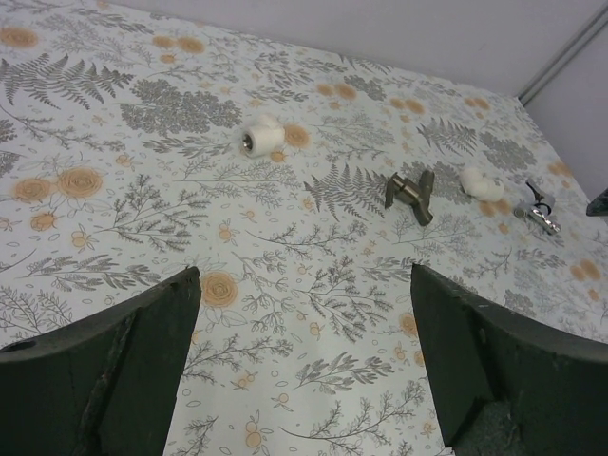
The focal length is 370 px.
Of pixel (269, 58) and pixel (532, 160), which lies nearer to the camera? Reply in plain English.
In the comparison between pixel (269, 58) and pixel (532, 160), the closer to the camera is pixel (269, 58).
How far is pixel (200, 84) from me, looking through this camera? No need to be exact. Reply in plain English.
The camera is separated from pixel (200, 84) by 528 millimetres.
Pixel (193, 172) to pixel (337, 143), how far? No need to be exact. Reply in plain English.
The real-world distance between pixel (193, 172) and pixel (337, 143) is approximately 226 millimetres.
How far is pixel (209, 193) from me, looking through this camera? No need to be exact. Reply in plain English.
The range from the camera to pixel (209, 193) is 431 millimetres.
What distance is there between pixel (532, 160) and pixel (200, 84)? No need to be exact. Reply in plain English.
The distance of pixel (532, 160) from pixel (200, 84) is about 654 millimetres.
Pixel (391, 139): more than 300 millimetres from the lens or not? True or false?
True.
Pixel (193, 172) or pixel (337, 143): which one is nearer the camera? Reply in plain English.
Comparing how far pixel (193, 172) and pixel (337, 143) are from the camera, the nearer is pixel (193, 172).
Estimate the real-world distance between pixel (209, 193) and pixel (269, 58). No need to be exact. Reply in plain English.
A string stretched from pixel (209, 193) to pixel (269, 58) would measure 313 millimetres.
